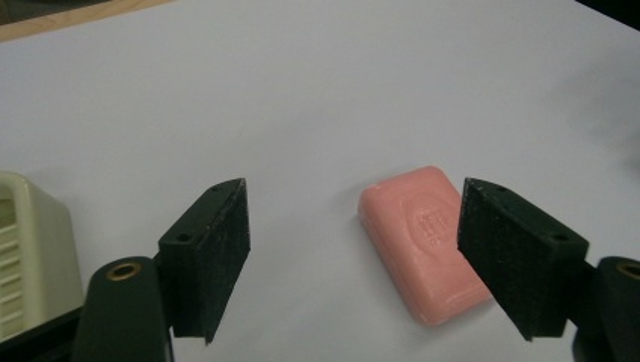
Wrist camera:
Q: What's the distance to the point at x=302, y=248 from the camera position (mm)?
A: Its depth is about 188 mm.
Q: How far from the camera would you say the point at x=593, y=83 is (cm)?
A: I'd say 28.9 cm.
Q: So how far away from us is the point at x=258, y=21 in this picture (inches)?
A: It's roughly 12.4 in from the lens.
